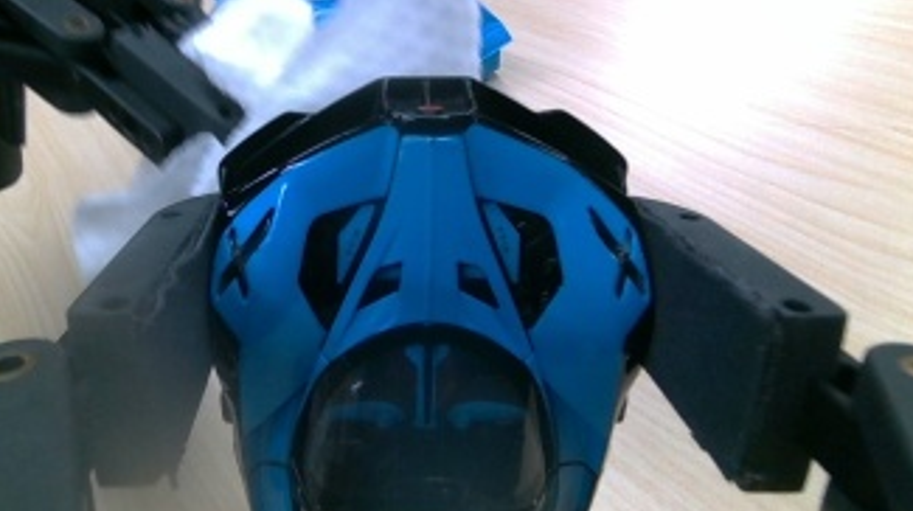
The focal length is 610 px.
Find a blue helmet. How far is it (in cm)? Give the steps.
Pixel: (431, 296)
Opposite edges: (214, 307), (650, 307)
Size in pixels = 650 - 214 = 436 px
Physical size: about 5.6 cm
Distance = focal length * physical size / size in pixels = 610 * 5.6 / 436 = 7.8 cm
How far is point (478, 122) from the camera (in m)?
0.076
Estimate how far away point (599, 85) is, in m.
0.353
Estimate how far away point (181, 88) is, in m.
0.116
